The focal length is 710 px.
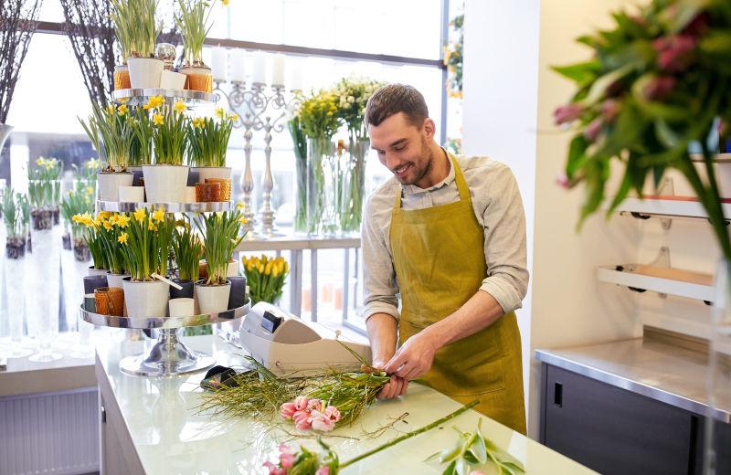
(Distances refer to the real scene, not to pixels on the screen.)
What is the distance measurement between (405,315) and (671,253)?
55.3 inches

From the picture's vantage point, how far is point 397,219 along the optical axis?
2479 millimetres

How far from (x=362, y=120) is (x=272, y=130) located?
0.55 m

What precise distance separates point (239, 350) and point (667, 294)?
1.90 metres

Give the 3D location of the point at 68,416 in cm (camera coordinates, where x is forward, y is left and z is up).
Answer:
(383, 161, -97)

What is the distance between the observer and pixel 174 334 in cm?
250

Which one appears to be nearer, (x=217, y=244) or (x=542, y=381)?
(x=217, y=244)

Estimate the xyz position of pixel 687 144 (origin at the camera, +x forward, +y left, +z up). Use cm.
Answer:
(61, -28, 8)

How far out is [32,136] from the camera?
4.01 metres

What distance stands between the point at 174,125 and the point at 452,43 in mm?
3112

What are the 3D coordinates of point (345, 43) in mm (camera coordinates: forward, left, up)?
(4918, 137, 1353)

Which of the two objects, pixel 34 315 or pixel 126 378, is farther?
pixel 34 315

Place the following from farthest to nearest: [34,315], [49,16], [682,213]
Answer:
[49,16]
[34,315]
[682,213]

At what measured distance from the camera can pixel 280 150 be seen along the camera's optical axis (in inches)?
187

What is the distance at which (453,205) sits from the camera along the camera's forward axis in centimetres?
238

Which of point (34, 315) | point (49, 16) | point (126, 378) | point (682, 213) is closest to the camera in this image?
point (126, 378)

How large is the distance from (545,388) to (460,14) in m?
3.04

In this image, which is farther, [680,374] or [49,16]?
[49,16]

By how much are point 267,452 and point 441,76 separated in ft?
13.4

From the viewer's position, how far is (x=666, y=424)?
2504mm

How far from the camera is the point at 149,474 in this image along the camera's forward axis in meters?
1.54

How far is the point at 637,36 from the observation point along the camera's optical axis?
2.20 ft

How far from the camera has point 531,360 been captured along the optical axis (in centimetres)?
309
